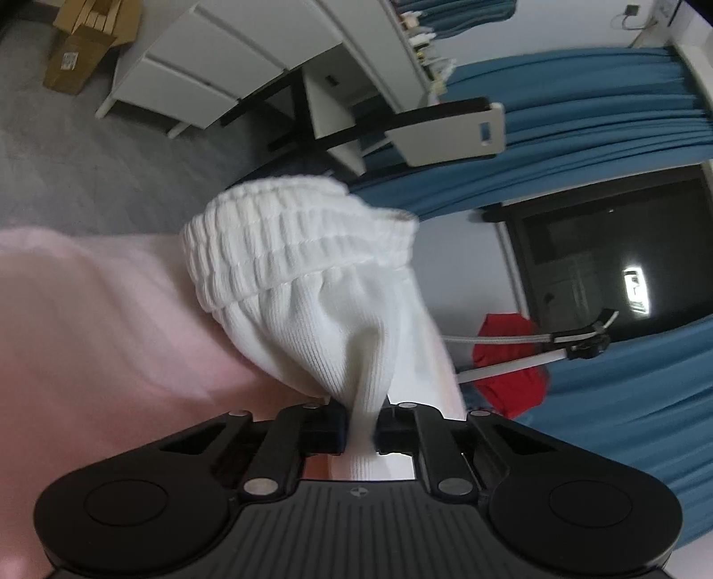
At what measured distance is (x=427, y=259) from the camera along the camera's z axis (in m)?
1.61

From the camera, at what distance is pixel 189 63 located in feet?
1.82

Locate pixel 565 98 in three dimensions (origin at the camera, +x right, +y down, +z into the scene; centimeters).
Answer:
(102.7, -105.7, 118.0)

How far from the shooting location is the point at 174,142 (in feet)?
2.84

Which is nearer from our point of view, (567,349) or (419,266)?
(567,349)

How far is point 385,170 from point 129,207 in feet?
2.97

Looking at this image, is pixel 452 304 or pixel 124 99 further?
pixel 452 304

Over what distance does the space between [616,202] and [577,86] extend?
643mm

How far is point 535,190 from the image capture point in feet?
4.25

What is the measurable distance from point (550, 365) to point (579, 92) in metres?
1.38

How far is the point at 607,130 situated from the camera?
43.20 inches

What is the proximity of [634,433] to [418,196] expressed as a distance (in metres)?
1.67

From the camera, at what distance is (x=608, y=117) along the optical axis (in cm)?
108.7

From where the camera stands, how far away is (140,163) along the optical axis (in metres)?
0.74

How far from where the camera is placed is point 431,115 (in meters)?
0.79

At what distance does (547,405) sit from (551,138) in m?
1.28

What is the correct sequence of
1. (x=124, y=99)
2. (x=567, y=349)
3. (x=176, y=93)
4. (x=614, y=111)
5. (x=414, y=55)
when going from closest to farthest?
(x=124, y=99) → (x=176, y=93) → (x=414, y=55) → (x=567, y=349) → (x=614, y=111)

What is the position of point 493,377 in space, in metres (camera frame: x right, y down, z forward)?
(0.511, 0.265, 1.192)

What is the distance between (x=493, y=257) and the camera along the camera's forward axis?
4.898 feet

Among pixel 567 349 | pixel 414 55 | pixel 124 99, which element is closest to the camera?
pixel 124 99

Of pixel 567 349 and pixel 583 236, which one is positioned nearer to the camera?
pixel 567 349

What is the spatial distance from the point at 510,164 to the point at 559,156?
25.0 centimetres

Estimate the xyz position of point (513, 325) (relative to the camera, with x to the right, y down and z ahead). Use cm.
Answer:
(59.8, 6.6, 121.1)
